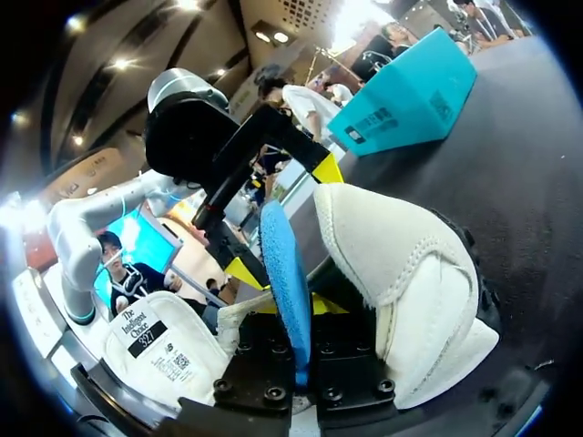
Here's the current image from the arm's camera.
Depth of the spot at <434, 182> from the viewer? The depth is 7.6 inches.
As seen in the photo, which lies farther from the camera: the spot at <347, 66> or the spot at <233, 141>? the spot at <347, 66>
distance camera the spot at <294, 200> Approximately 47.8 inches.
